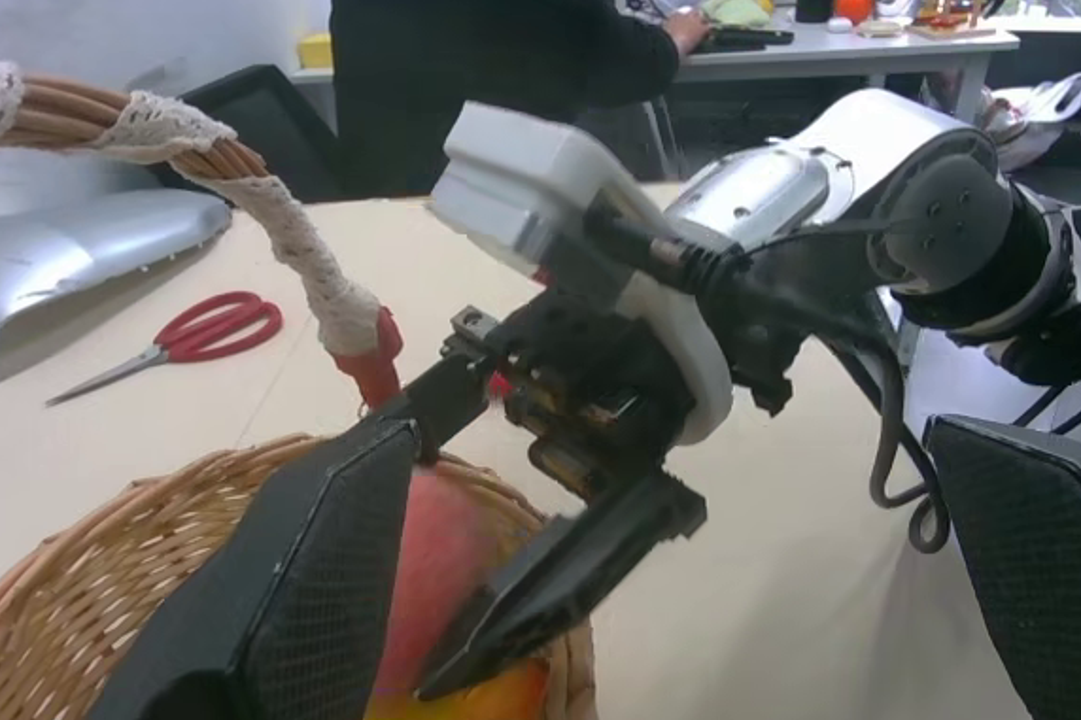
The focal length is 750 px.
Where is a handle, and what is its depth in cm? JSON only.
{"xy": [191, 339], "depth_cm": 59.1}
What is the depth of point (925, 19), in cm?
138.4
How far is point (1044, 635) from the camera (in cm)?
7.7
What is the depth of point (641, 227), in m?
0.154
